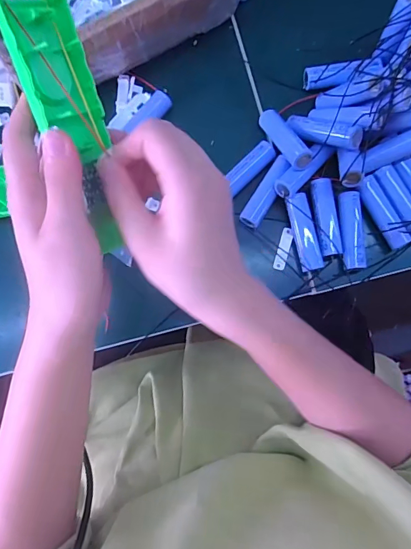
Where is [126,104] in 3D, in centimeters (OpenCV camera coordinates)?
(-7.1, -15.4, 37.9)

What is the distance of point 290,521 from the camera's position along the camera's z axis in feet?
0.836

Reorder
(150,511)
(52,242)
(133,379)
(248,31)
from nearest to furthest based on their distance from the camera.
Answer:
(52,242) < (150,511) < (248,31) < (133,379)

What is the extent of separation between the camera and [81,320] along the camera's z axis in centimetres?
24.9

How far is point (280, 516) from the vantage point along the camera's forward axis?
260 millimetres

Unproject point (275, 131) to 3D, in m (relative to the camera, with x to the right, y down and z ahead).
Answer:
(0.060, -0.123, 0.360)

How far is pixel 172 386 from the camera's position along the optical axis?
431 millimetres

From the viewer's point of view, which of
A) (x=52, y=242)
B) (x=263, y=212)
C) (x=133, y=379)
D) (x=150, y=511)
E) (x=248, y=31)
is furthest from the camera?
(x=133, y=379)

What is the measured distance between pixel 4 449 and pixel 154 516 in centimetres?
11.2

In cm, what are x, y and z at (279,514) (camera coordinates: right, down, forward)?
(4.6, 15.0, 26.2)

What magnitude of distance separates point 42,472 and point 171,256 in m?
0.171

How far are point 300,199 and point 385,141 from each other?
8.0 centimetres

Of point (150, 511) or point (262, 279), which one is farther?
point (262, 279)

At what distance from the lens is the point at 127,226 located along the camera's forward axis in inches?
9.39

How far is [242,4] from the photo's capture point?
393 millimetres

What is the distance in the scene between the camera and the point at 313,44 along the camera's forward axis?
38.7 centimetres

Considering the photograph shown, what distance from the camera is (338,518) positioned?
0.250 m

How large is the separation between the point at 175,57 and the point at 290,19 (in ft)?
0.371

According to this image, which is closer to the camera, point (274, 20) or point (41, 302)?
point (41, 302)

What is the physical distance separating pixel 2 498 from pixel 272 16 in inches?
17.75

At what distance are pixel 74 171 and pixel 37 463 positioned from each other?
18.8 cm

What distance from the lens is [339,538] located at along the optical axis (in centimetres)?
23.4

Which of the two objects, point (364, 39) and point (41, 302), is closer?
point (41, 302)
